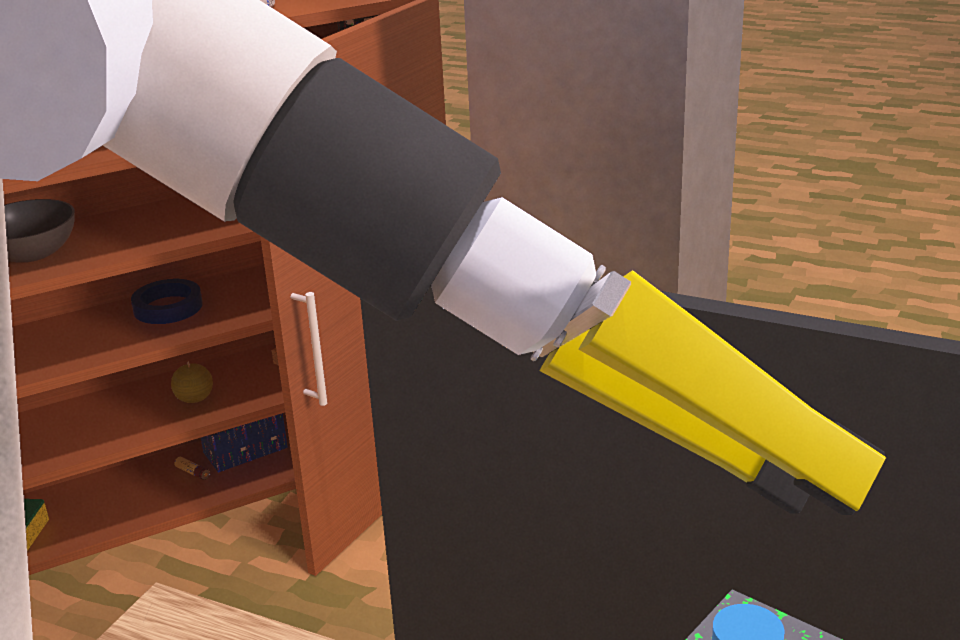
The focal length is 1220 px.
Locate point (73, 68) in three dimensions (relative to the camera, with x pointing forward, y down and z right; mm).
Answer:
(303, -63, -101)

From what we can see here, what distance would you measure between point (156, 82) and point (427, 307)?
0.731 metres

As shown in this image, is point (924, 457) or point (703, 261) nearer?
point (924, 457)

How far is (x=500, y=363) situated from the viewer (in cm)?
103.8

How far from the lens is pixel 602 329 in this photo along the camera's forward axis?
0.314 meters

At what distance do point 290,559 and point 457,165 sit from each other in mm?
1567

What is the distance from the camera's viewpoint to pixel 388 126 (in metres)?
0.324

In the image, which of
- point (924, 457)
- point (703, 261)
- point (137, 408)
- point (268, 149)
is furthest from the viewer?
point (137, 408)

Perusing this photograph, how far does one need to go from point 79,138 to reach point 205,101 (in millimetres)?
33

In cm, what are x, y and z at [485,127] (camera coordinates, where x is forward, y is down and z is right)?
(155.1, -24.6, 0.7)

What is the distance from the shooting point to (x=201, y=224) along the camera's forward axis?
177.9cm

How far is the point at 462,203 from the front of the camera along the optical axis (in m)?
0.322

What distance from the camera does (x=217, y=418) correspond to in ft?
6.111

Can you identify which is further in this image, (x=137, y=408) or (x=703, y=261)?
(x=137, y=408)

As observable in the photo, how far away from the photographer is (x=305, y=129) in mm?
318

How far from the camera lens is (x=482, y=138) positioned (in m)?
1.561

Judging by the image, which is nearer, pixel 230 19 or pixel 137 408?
pixel 230 19

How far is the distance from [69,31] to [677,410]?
201mm

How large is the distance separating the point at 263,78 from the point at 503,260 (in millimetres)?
79

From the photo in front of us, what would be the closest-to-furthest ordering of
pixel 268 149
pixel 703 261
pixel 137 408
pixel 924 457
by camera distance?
pixel 268 149 < pixel 924 457 < pixel 703 261 < pixel 137 408

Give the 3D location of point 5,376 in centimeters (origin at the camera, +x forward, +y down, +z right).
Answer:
(44.1, 2.0, -17.2)

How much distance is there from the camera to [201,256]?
6.353 ft

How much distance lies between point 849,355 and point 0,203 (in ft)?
2.136
